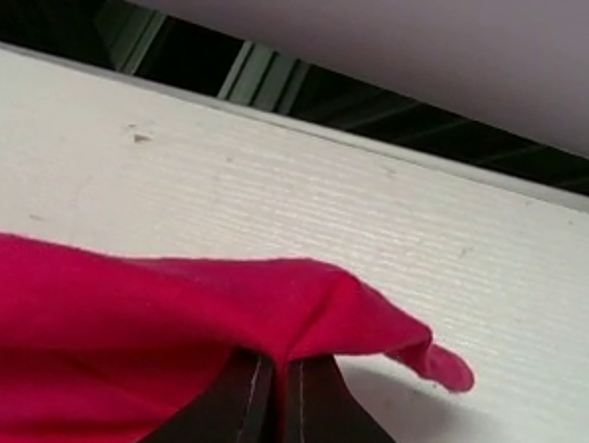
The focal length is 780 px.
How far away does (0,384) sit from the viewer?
225mm

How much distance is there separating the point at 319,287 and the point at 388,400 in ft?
0.398

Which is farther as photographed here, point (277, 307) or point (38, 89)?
point (38, 89)

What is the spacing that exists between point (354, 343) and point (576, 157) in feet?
0.641

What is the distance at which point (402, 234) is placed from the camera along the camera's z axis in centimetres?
27.4

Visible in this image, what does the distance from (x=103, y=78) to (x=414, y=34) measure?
127 mm

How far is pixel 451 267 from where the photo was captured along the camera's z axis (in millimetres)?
267

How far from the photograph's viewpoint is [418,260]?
0.269 meters

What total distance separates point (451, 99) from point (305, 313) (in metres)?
0.188

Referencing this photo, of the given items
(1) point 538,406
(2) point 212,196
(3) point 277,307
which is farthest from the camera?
(2) point 212,196

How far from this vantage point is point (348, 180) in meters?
0.286

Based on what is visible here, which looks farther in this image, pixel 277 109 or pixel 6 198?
pixel 277 109

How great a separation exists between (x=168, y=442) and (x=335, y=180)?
8.09 inches

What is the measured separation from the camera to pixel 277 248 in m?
0.276

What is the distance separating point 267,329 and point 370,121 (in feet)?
0.629

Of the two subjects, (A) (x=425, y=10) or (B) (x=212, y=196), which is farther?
(B) (x=212, y=196)

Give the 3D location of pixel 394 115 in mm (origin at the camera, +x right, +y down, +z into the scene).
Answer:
(40, -42, 314)

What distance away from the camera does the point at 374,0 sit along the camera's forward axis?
10.70 inches

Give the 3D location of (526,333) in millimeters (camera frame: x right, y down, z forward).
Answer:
(77, 37, 253)

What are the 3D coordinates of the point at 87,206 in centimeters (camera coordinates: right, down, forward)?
(-7.7, -0.5, 29.1)

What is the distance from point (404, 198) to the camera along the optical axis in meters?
0.281

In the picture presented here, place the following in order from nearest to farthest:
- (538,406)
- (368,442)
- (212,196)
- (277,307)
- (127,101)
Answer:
(368,442)
(277,307)
(538,406)
(212,196)
(127,101)

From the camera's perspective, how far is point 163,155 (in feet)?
0.980
